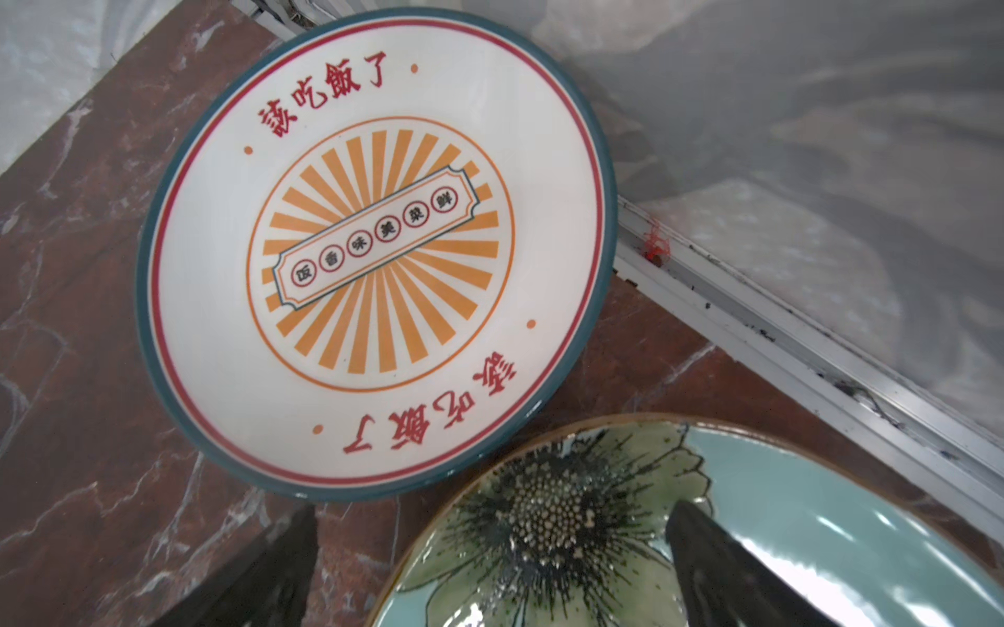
The marble tabletop at pixel (81, 325) lies at roughly 17.8 centimetres from the camera.
The sunburst plate at pixel (374, 255) is approximately 20.0 centimetres in width.
The camera is separated from the sunburst plate at pixel (374, 255) by 16.1 centimetres.
The camera is separated from the pale teal plate at pixel (814, 516) by 10.6 centimetres.
